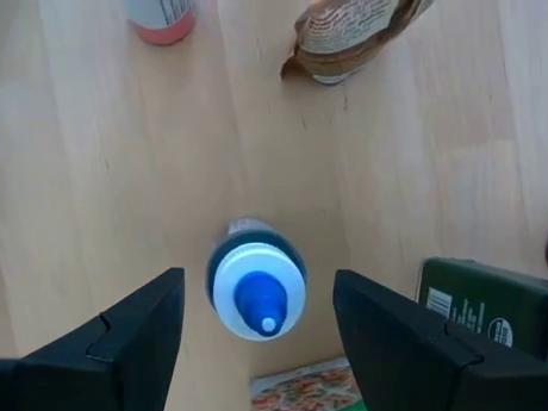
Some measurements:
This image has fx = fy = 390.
If the only one of the blue-capped bottle @ (255, 272) and the green packet @ (307, 398) left unmoved is the one nearest the lens, is the blue-capped bottle @ (255, 272) left unmoved?
(A) yes
(B) no
A
Hit the dark green box @ (533, 313) from its left side, as seen in the image: would it move toward the picture's middle?
(A) yes
(B) no
B
If the picture were mirrored top-to-bottom, would the blue-capped bottle @ (255, 272) then sit nearer the bottom edge than the green packet @ (307, 398)?
(A) yes
(B) no
A
If the camera had to dodge the dark green box @ (533, 313), which way should it dodge, left or right?
(A) right
(B) left
B
